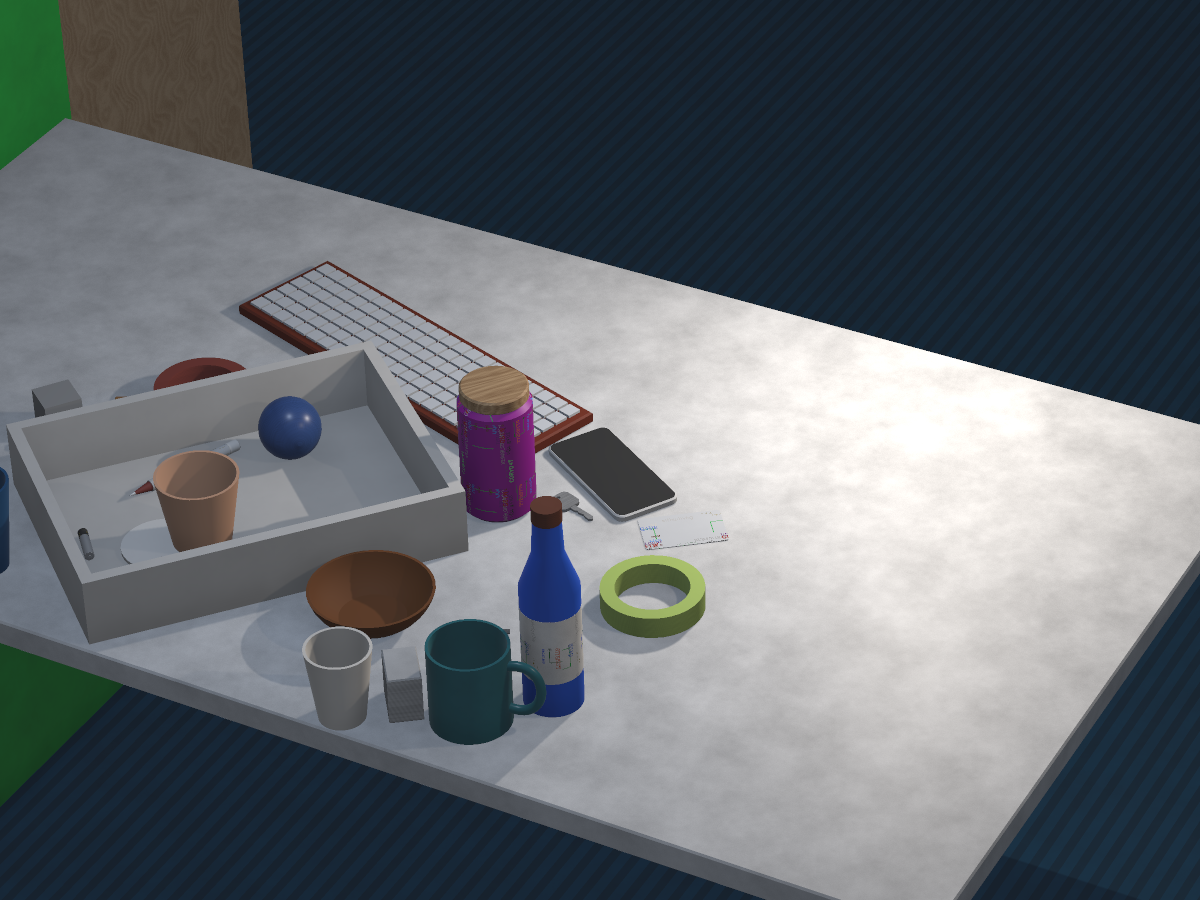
### What's the range from the camera to the ball seen at (289, 427)?
4.31 m.

### Depth estimate for the cup seen at (198, 497), please.
4.24 m.

### How far is the keyboard seen at (403, 344) from me, looking through this camera?
4.50 m.

### Work out whether point (119, 82) or the battery seen at (86, 544) is the more distant one.
Point (119, 82).

### Tell me: point (345, 765) or point (250, 481), which is nearer the camera?
Point (250, 481).

### Give me the depth of point (576, 45).
6.80 m.

### Straight-line distance, the keyboard seen at (403, 344) to the ball seen at (289, 427)?
0.24 m.

### How far is point (457, 640) from me, looking through this camera?
3.99 m.

